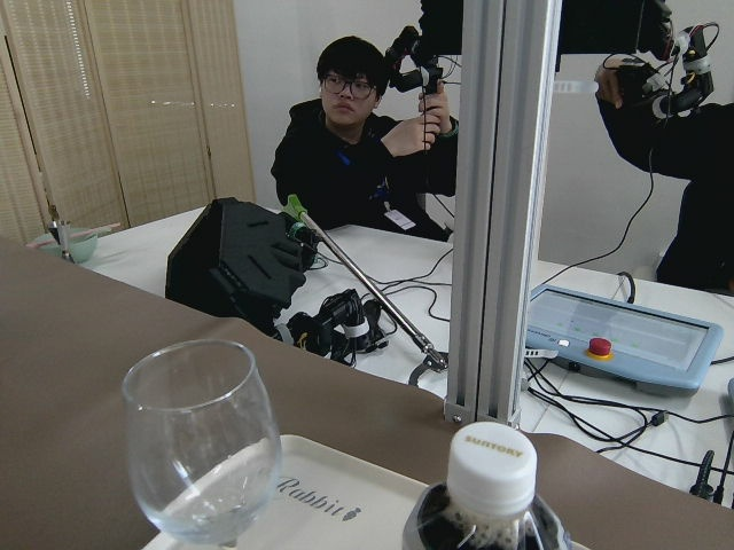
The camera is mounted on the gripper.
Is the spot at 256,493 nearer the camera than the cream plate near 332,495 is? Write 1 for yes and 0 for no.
1
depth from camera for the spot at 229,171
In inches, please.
approximately 97.4 inches
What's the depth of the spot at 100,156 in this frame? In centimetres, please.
approximately 188.7 centimetres
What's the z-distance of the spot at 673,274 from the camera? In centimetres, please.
approximately 123.6 centimetres
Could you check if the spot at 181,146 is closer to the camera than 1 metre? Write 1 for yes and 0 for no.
0
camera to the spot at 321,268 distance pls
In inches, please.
approximately 45.8 inches
